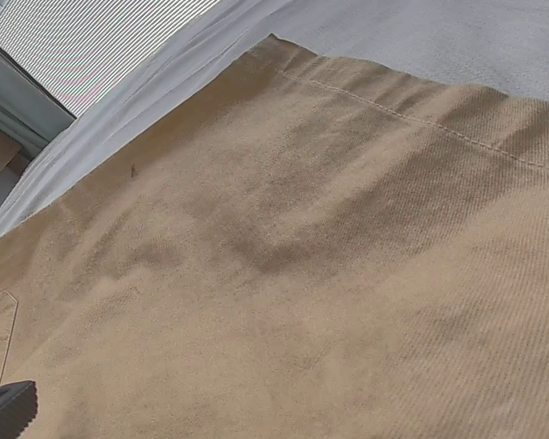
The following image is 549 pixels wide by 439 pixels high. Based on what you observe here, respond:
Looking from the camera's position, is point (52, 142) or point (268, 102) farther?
point (52, 142)

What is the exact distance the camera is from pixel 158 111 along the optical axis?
313mm

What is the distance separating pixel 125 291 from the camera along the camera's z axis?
131 millimetres

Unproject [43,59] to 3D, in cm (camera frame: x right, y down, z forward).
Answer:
(-82.1, -61.7, 90.7)

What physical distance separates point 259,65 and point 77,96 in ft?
3.851

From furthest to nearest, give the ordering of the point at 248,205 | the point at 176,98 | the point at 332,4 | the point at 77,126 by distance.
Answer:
the point at 77,126 > the point at 176,98 > the point at 332,4 > the point at 248,205

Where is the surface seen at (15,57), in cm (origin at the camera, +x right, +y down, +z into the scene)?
(-93.9, -64.3, 87.1)

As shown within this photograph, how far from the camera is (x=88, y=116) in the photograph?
80.0cm

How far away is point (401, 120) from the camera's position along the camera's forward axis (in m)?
0.109

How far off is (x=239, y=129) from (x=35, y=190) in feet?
1.914

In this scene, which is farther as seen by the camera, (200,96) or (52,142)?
(52,142)

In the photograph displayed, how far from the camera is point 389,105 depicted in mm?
117

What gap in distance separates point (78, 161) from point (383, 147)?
433 mm

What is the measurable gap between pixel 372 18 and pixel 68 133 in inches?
39.66

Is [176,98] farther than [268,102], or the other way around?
[176,98]

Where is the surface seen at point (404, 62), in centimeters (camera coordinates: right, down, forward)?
(6.2, -7.0, 13.9)

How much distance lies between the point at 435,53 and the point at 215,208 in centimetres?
11.9

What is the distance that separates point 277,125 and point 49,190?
16.29 inches

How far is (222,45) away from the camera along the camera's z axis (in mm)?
356

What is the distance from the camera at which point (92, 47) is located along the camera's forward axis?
927mm

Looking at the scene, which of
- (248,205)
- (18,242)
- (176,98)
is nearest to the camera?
(248,205)

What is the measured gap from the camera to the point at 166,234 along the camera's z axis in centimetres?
14.5

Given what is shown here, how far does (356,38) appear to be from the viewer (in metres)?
0.179
